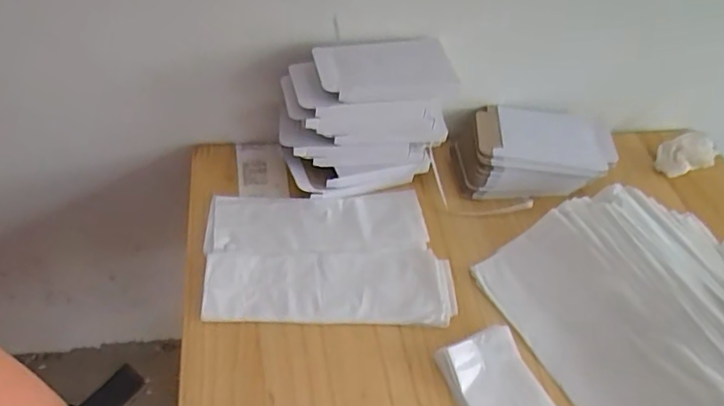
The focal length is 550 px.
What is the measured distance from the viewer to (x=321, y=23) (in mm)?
631

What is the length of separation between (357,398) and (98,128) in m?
0.47

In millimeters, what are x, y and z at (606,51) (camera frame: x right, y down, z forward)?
(290, -179, 650)

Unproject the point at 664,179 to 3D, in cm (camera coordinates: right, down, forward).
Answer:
(41.1, -3.1, 75.1)

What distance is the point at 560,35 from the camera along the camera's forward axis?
1.965ft

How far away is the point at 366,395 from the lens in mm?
529

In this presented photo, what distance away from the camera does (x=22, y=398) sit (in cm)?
29.4

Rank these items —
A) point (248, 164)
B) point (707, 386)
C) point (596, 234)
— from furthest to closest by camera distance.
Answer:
point (248, 164), point (596, 234), point (707, 386)

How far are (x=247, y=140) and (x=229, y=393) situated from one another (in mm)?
328

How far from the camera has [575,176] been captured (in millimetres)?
695

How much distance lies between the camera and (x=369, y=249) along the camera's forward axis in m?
0.63

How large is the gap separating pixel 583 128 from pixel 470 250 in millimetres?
273

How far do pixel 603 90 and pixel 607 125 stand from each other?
0.09 metres

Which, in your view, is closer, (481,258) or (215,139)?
(481,258)

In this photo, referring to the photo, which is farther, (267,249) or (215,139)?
(215,139)

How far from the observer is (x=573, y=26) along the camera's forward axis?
58.4 centimetres

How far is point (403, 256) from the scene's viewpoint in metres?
0.63

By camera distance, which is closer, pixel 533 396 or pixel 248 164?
pixel 533 396

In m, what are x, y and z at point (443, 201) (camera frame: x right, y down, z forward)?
(0.102, -0.002, 0.695)

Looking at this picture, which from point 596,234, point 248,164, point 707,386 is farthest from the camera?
point 248,164

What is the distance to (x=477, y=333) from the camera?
1.868 feet

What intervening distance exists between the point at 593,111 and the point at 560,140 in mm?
59

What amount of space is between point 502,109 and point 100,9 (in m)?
0.50
